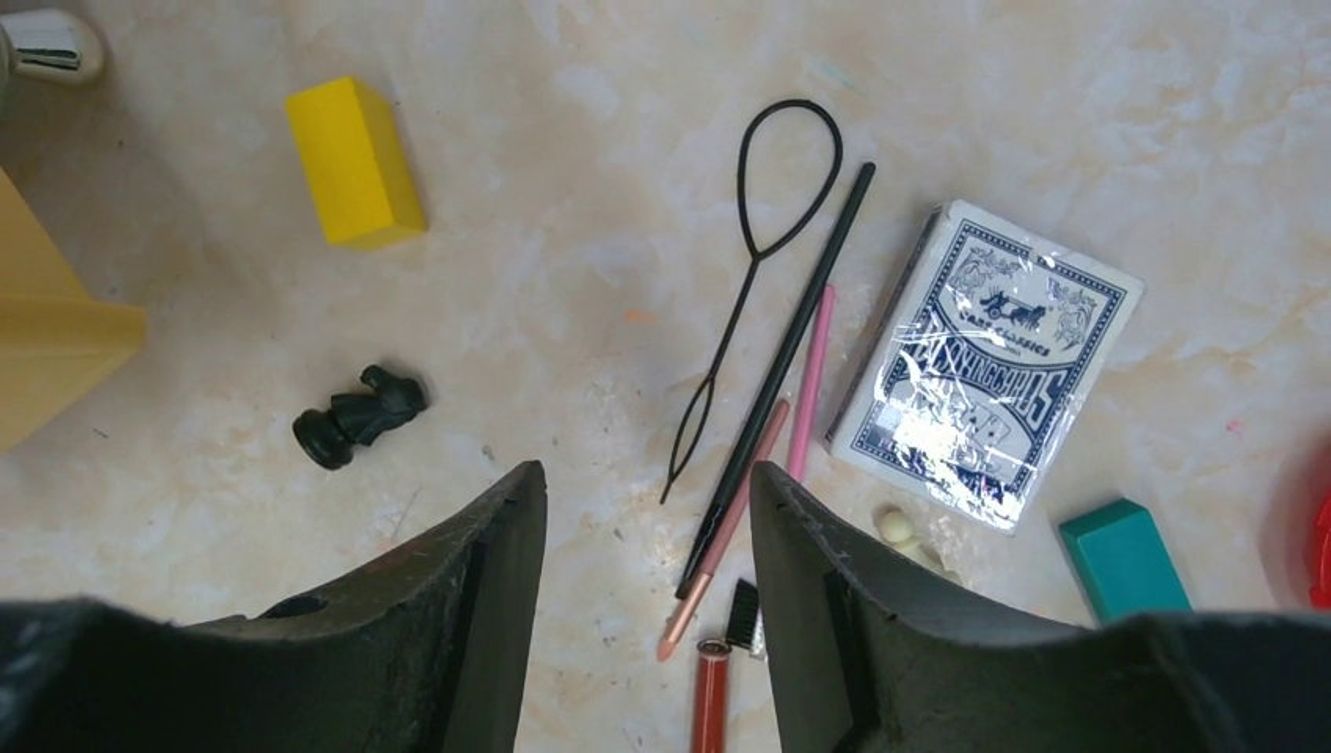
[request] Estimate the card deck's real width, not how big it looks in the image. [mm]
[reply] 68 mm.
[request] dist the yellow block at (357, 162) to the red tube at (710, 698), in mm?
[reply] 219 mm.
[request] Now find how far the card deck at (986, 361) is from the black pencil at (780, 367). [mm]
[reply] 65 mm.
